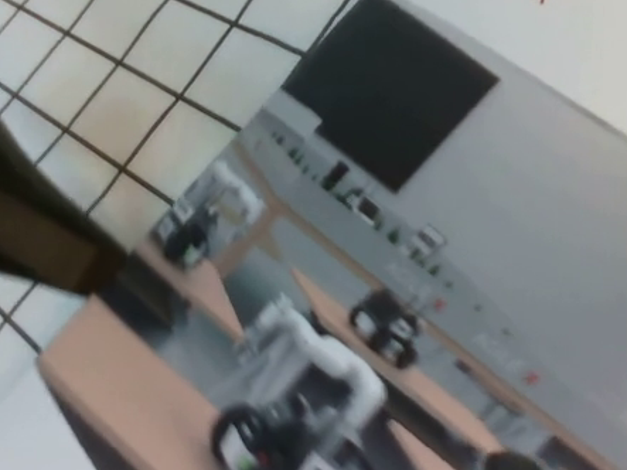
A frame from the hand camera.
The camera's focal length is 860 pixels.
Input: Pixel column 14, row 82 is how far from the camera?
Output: Somewhere near 0.445 metres.
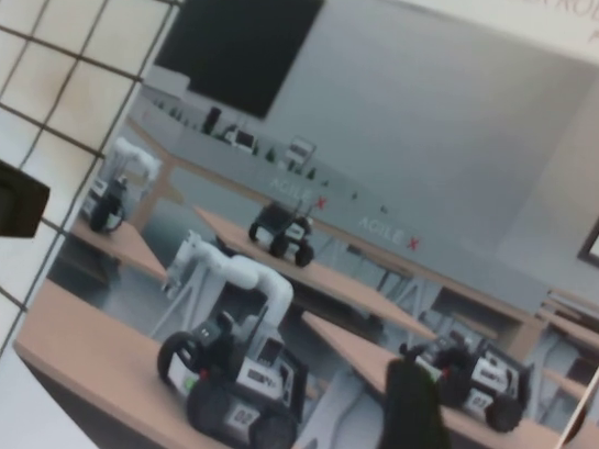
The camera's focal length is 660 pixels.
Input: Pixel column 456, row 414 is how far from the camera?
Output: Somewhere near 0.214 metres.
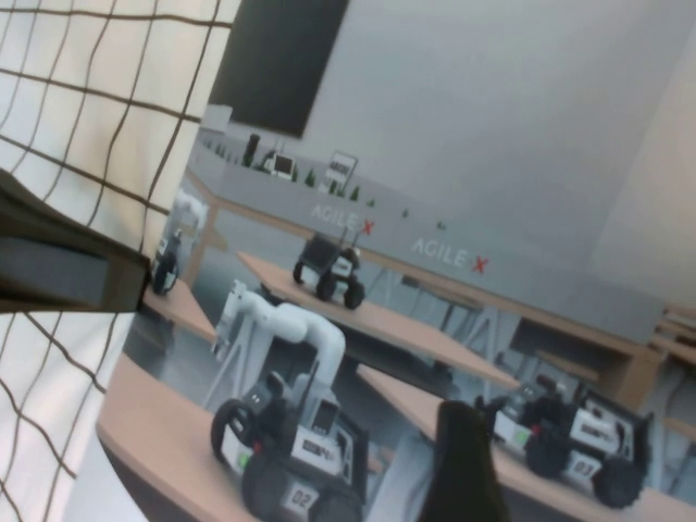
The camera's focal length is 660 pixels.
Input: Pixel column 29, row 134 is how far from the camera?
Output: Somewhere near 0.394 metres.
